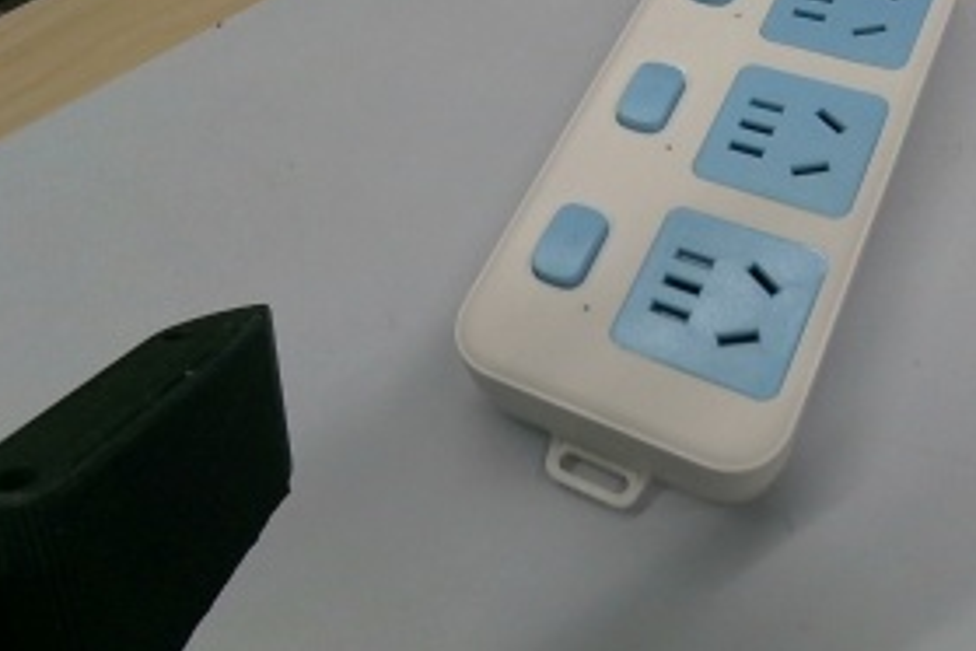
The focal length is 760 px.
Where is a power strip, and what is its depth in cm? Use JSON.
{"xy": [694, 218], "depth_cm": 15.8}
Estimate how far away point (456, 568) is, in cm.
16.2
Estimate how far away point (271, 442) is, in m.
0.087
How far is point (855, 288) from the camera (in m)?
0.179
